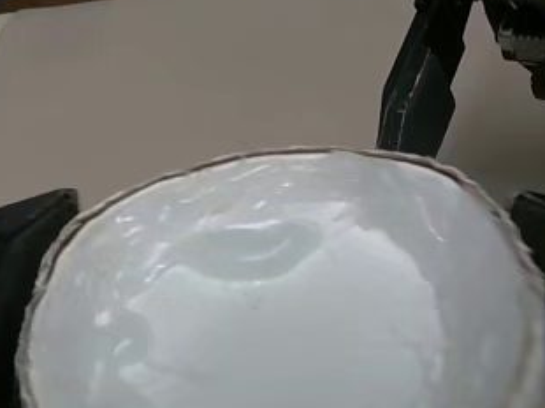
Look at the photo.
<question>Length of the straight line joining point (377, 266) and point (280, 319) (centimetres)? Digits only.</question>
<answer>1.3</answer>
<question>From point (104, 343), how far is point (67, 261) (centimetres)? Digits only.</question>
<answer>1.1</answer>
<question>What distance is point (433, 231) from the camera at (centimetres)? Digits only.</question>
<answer>8.1</answer>
<question>Compute the norm of the vector from point (433, 231) to point (64, 292). (in centimetres) Digits only.</question>
<answer>4.2</answer>
<question>Where along the depth axis is point (234, 257), counting from the camera (centimetres)? Digits only.</question>
<answer>8.2</answer>
<question>Looking at this photo, what's the depth of point (104, 343) (centimetres)? Digits only.</question>
<answer>7.1</answer>
